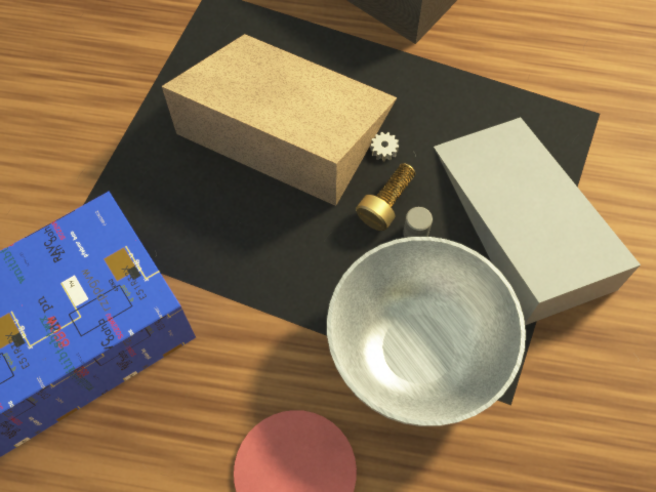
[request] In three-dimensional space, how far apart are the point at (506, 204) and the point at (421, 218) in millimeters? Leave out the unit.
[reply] 71
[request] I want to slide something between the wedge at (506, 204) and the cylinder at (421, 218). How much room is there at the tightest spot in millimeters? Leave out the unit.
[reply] 37
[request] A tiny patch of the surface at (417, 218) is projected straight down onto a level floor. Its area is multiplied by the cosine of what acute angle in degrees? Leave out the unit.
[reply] 0
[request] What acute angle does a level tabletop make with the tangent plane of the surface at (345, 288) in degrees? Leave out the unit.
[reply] 76
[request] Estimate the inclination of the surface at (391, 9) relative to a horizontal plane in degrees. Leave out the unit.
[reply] 90
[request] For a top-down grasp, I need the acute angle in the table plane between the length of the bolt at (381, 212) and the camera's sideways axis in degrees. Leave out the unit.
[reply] 55
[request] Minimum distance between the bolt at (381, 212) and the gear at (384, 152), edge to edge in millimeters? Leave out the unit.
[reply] 16
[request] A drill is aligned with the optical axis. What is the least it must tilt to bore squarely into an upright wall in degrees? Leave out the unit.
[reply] 66
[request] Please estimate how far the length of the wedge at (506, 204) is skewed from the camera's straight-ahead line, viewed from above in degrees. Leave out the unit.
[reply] 21
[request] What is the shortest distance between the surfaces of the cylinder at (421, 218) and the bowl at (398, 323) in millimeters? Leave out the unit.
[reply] 25
